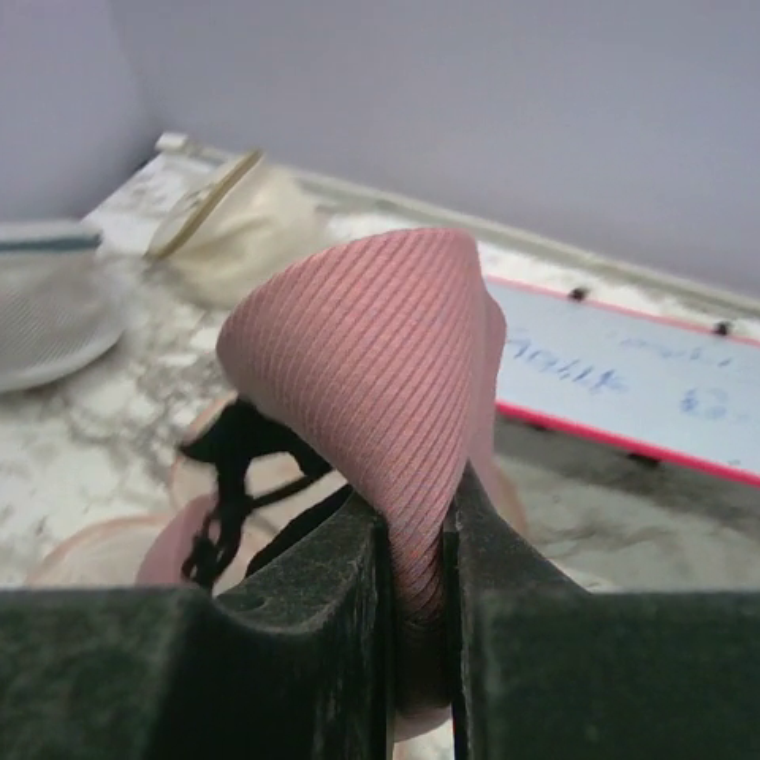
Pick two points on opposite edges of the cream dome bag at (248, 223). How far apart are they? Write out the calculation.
Real span ≈ 15.4 cm
Edge pixels: (175, 270), (302, 189)
Span in the image = sqrt((302 - 175)^2 + (270 - 189)^2) = 151 px
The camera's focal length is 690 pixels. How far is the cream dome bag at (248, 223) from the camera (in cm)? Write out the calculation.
Depth = focal length * real span / span in the image = 690 * 15.4 / 151 = 70.4 cm
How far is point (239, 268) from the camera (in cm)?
69.5
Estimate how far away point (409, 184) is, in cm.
83.2
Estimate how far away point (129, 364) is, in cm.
68.4
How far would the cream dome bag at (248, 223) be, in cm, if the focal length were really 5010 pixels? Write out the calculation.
Depth = focal length * real span / span in the image = 5010 * 15.4 / 151 = 511.0 cm
